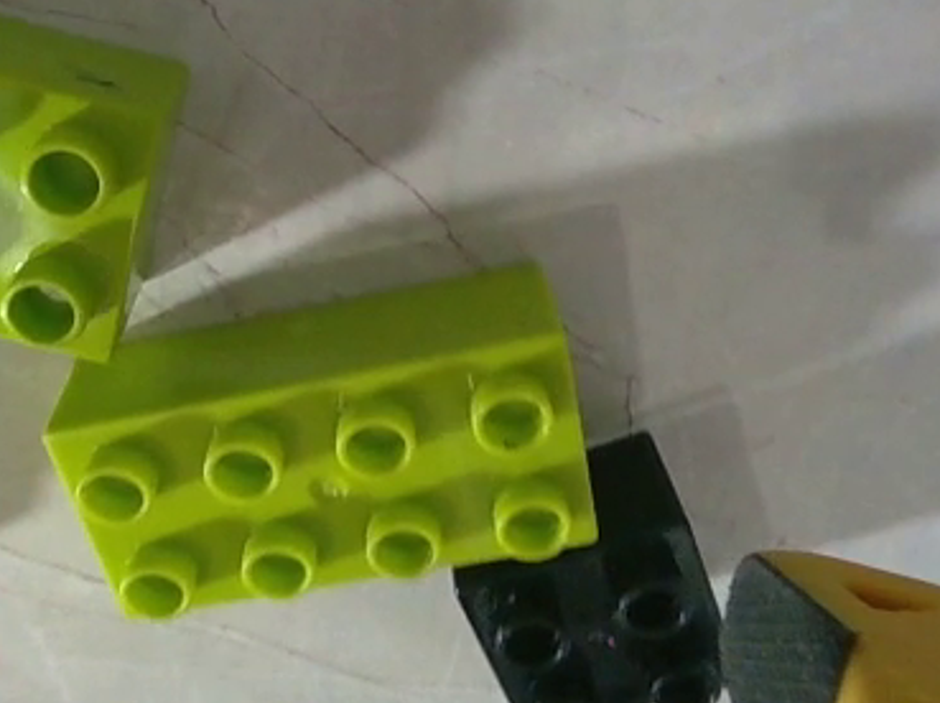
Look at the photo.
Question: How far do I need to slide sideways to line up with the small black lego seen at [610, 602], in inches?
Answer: 1.3 in to the right, more or less.

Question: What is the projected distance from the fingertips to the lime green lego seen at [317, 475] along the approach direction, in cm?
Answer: Approximately 2.9 cm.

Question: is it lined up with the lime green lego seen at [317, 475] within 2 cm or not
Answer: yes

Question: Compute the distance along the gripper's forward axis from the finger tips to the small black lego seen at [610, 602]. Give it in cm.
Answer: It's 2.7 cm.

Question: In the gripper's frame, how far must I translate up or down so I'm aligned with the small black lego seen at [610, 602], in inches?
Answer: You'd move 1.1 in down.

